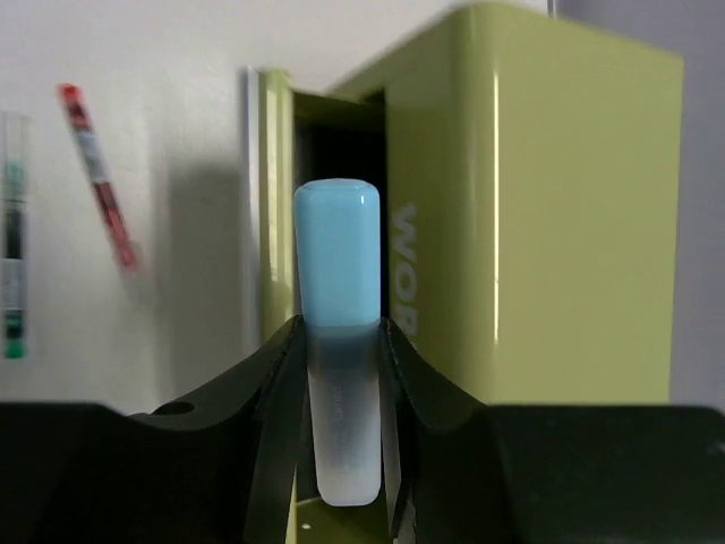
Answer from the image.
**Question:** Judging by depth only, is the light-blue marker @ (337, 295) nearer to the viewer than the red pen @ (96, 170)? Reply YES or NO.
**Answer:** YES.

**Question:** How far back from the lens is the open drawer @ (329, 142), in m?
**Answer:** 0.260 metres.

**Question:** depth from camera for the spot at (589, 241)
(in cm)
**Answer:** 19.4 centimetres.

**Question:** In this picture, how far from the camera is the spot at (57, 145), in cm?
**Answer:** 26.4 centimetres.

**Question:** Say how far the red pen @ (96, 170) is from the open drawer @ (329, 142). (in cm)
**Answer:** 14.5 centimetres.

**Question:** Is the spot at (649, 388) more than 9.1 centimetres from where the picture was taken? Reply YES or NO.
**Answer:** YES.

